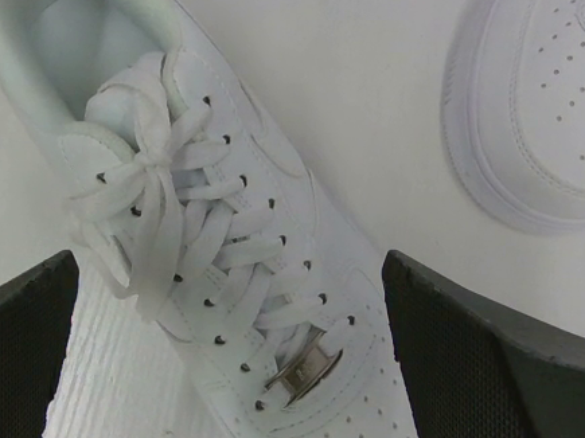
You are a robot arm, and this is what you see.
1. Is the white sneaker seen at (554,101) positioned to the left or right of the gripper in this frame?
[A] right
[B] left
[A]
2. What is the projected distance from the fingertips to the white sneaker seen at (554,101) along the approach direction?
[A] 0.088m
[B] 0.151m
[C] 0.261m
[A]
